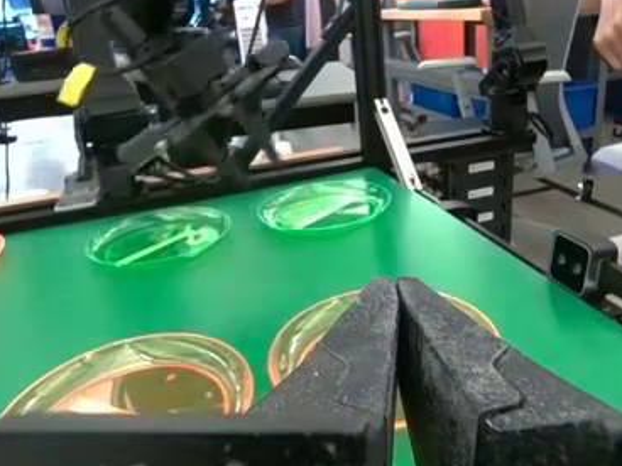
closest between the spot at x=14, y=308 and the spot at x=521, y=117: the spot at x=14, y=308
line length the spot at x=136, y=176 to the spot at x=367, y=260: 381 mm
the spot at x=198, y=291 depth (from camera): 509 mm
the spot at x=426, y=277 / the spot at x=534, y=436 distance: 444 mm
